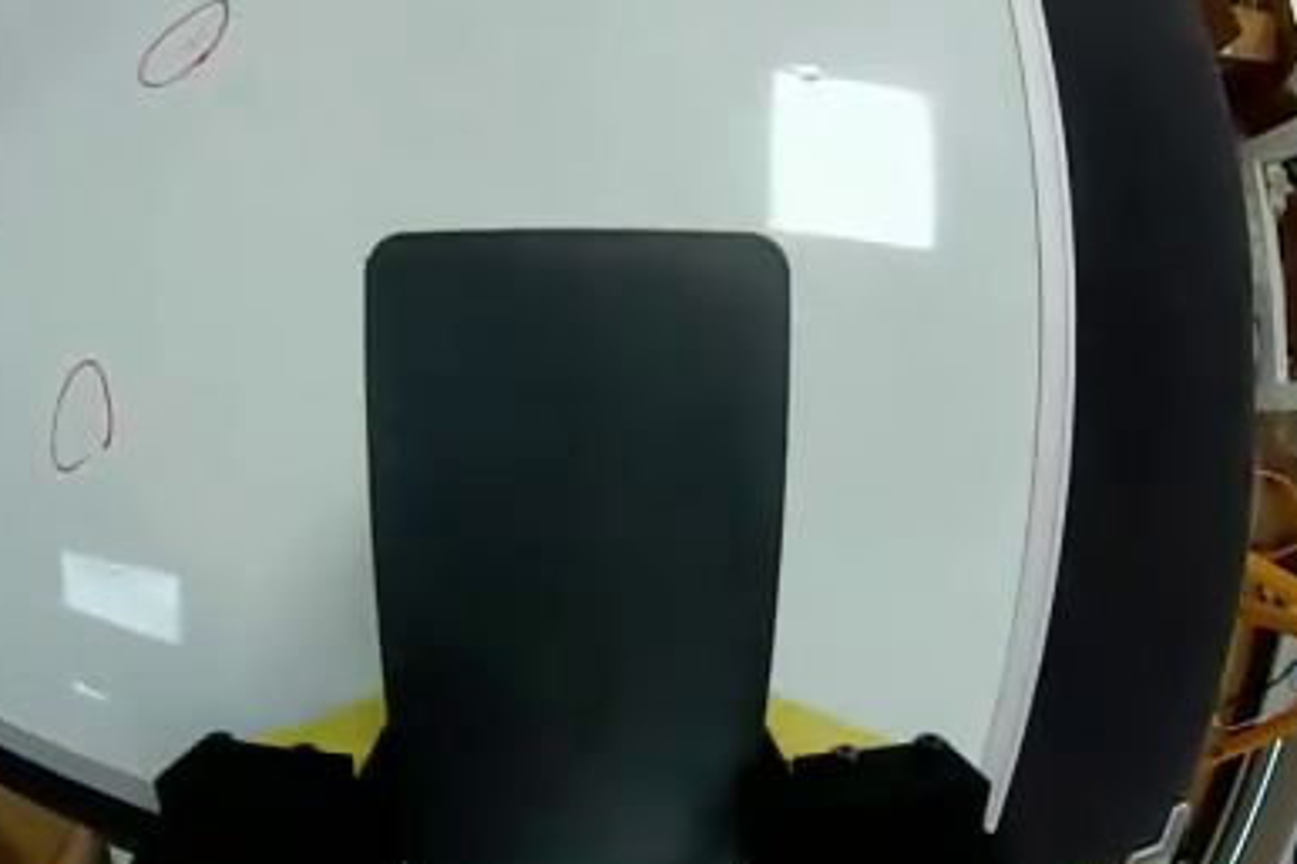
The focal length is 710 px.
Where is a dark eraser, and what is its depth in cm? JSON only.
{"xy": [579, 569], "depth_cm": 8.3}
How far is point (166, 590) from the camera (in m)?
0.232
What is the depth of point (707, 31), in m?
0.216
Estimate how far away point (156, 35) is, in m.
0.228
